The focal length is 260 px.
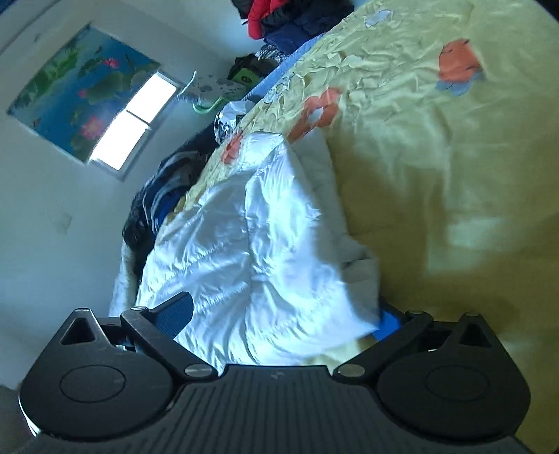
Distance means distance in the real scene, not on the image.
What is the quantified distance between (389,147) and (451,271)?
0.374 feet

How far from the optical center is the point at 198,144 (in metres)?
0.953

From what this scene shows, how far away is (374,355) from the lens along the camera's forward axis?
0.210ft

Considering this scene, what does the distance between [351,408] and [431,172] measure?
5.84 inches

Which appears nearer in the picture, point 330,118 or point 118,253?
point 330,118

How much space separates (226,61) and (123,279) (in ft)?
8.168

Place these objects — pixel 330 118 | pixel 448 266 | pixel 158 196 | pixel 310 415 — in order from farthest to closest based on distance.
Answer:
pixel 158 196 → pixel 330 118 → pixel 448 266 → pixel 310 415

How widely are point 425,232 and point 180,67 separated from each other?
2.800 meters

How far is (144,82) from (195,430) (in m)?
2.685

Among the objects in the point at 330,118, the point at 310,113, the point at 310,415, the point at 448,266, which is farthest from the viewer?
the point at 310,113

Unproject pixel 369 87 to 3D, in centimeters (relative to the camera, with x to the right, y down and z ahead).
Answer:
(10.4, -16.3, 24.3)

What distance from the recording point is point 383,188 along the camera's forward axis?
0.171 metres

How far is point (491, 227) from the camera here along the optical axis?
0.096m

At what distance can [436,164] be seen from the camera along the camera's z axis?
13.9cm

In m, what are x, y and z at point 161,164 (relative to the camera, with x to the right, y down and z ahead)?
(-0.502, -0.306, 1.037)

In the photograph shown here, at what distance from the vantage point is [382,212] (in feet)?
0.532

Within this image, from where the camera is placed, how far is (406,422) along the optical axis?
38 millimetres

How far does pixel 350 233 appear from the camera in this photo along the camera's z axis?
17.8 centimetres

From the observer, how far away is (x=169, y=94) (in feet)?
6.891

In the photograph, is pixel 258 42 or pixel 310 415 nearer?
pixel 310 415

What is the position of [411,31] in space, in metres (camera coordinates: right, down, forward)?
(0.174, -0.260, 0.222)

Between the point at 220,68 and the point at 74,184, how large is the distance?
1874 mm

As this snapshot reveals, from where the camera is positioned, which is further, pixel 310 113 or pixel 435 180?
pixel 310 113
